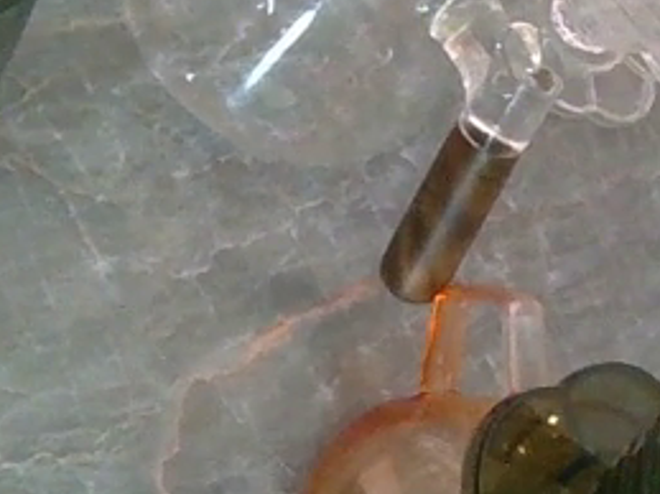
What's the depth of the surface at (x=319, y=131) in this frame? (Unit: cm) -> Estimated at 35 cm.
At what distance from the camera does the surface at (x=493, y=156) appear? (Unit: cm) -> 27 cm or so.
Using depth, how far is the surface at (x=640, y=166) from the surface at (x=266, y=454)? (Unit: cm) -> About 22 cm, straight-line.
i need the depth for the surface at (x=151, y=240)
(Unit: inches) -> Roughly 12 in from the viewpoint.
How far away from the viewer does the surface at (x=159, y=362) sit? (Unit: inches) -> Somewhere near 12 in.
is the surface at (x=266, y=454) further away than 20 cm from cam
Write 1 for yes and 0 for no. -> 1
